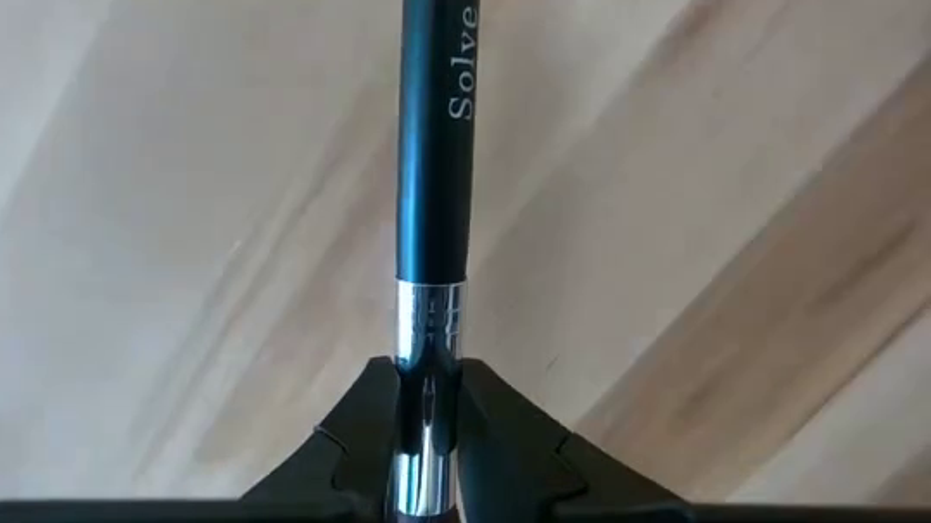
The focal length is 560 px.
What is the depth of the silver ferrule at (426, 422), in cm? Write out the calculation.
Actual size ≈ 3.9 cm
Edges: (424, 515), (431, 286)
Size in the image = √((431 − 424)² + (515 − 286)²) = 229 px
Distance = focal length × actual size ÷ size in the image = 560 × 3.9 ÷ 229 = 9.5 cm
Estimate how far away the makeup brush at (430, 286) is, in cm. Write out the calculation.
Actual size ≈ 1.1 cm
Edges: (398, 286), (463, 287)
Size in the image = √((463 − 398)² + (287 − 286)²) = 65 px
Distance = focal length × actual size ÷ size in the image = 560 × 1.1 ÷ 65 = 9.5 cm
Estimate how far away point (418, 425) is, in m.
0.094
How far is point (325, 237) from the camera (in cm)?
11.8
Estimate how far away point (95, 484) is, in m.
0.138
